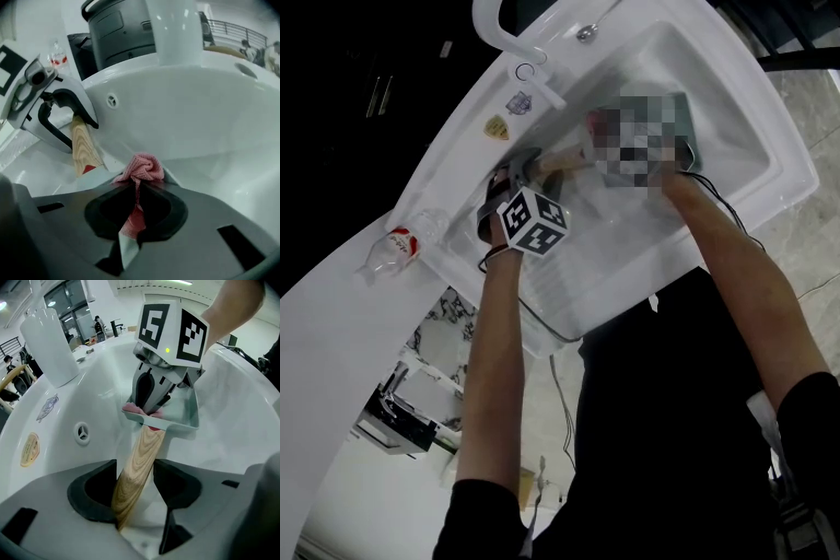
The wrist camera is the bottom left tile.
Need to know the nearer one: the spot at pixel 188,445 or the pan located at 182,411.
The spot at pixel 188,445

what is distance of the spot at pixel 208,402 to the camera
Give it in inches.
8 in

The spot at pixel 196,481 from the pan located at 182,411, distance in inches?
7 in

